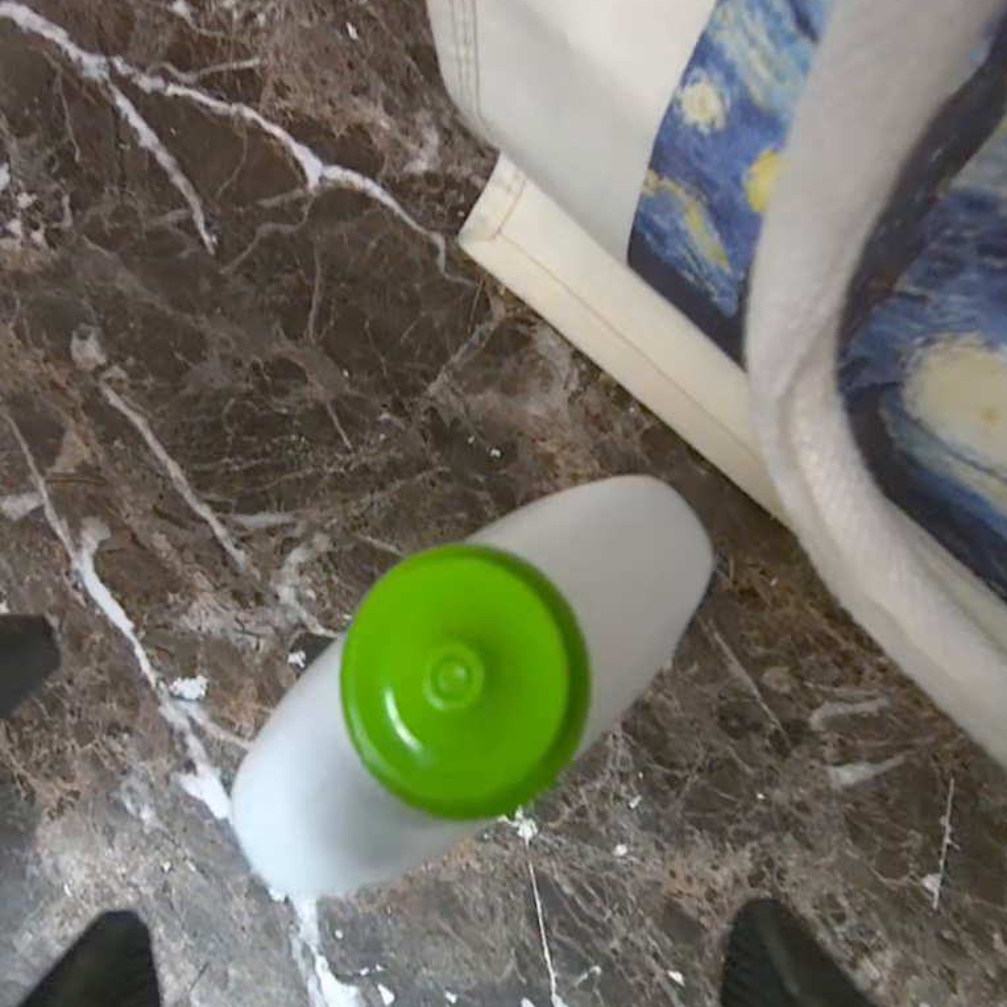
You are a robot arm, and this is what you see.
Please work out how wide the white bottle at (x=508, y=638) is. 25mm
how far between the marble at (x=148, y=374) and the white bottle at (x=508, y=638) 254mm
What size is the white bottle at (x=508, y=638) along its longest edge? 85mm
I'd like the distance from the camera to the white bottle at (x=508, y=638). 89mm
